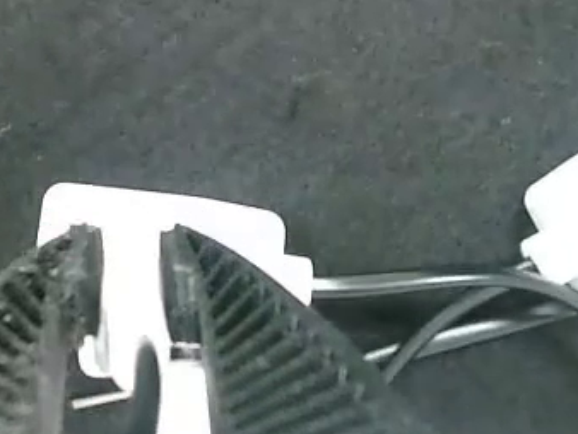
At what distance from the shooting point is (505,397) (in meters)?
0.19

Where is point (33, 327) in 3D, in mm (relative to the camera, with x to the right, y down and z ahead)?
(-34, 15, 103)

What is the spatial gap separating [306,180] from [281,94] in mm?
20

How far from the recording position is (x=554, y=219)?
175 mm

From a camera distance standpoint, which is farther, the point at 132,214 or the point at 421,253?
the point at 421,253

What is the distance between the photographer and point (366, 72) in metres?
0.17

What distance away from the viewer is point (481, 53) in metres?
0.18

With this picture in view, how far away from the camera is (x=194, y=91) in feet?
0.55

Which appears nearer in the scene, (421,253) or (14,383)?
(14,383)

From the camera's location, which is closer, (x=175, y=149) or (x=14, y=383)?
(x=14, y=383)

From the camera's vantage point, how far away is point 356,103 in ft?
0.57

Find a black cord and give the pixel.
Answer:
[142,388]

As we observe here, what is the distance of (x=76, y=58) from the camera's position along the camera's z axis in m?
0.16

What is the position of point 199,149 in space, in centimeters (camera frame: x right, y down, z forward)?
(-2.0, -1.5, 16.9)

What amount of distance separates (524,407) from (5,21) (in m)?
0.14

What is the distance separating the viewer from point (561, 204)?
0.571ft

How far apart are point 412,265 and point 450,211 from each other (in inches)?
0.59

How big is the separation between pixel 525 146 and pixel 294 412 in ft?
0.36
